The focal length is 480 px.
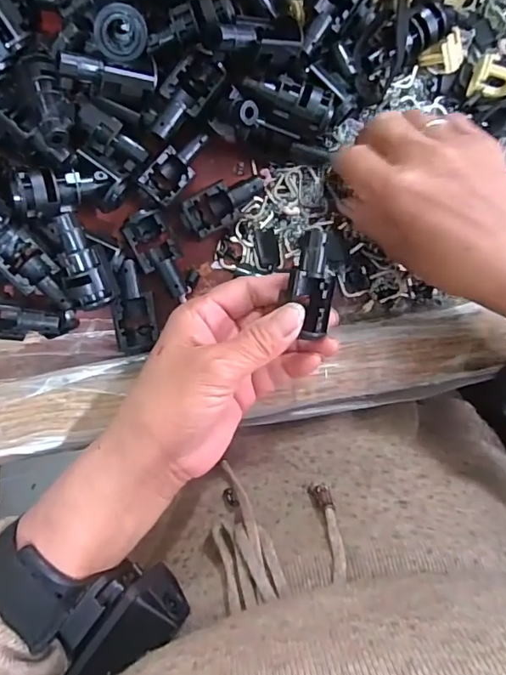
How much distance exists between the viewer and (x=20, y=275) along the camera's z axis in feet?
0.841

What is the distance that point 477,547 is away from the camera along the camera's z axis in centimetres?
26.4

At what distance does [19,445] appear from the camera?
0.886ft

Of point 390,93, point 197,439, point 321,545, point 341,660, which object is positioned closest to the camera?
point 341,660

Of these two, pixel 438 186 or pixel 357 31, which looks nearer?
pixel 438 186

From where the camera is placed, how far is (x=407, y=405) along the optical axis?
1.119 ft

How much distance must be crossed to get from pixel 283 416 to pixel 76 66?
22.6 centimetres

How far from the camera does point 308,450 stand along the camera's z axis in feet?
1.018

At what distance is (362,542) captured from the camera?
0.837 ft

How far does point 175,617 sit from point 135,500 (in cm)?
6.0

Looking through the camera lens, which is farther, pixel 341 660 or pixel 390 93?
pixel 390 93

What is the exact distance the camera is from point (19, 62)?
238mm

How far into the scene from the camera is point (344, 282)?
311mm

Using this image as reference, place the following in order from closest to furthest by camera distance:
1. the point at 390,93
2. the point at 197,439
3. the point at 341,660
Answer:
the point at 341,660
the point at 197,439
the point at 390,93

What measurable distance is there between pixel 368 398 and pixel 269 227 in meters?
0.122

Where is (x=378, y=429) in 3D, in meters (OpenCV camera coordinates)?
(0.077, 0.055, 0.325)

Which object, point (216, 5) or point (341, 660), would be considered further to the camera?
point (216, 5)

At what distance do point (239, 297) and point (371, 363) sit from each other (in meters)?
0.097

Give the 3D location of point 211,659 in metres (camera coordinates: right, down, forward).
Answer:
(-0.017, 0.117, 0.193)

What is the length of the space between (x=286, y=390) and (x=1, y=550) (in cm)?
16.5

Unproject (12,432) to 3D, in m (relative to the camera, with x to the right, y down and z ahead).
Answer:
(-0.137, 0.051, 0.269)

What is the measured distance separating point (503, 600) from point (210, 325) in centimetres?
16.1

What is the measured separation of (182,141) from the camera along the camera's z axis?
0.886 feet
